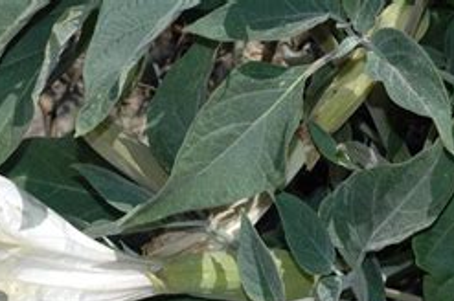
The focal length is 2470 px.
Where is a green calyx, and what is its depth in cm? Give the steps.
Location: (223, 276)
Endpoints: (151, 274), (313, 279)
Size in the image = √((313 − 151)² + (279 − 274)²) = 162 px
Physical size ≈ 8.2 cm
Depth = focal length × physical size ÷ size in the image = 2470 × 8.2 ÷ 162 = 125.0 cm
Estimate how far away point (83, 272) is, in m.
1.210
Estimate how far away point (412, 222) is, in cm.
117.2
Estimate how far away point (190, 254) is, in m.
1.254
